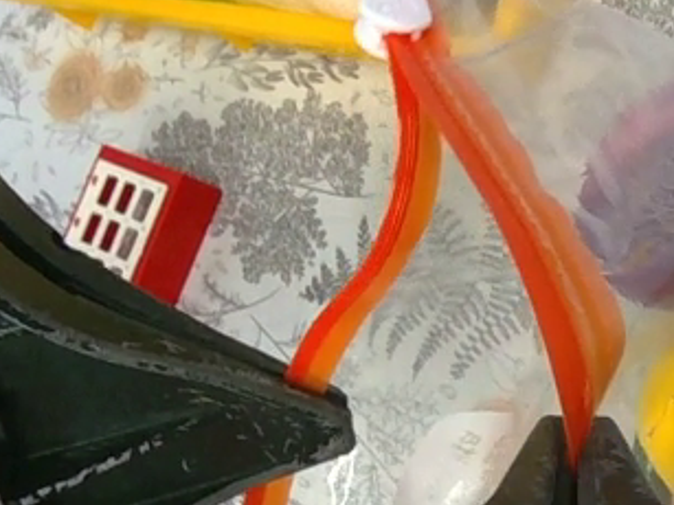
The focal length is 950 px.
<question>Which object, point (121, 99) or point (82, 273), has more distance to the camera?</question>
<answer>Point (121, 99).</answer>
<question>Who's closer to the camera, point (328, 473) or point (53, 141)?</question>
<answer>Point (328, 473).</answer>
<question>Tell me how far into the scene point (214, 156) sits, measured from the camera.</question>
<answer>0.570 m.</answer>
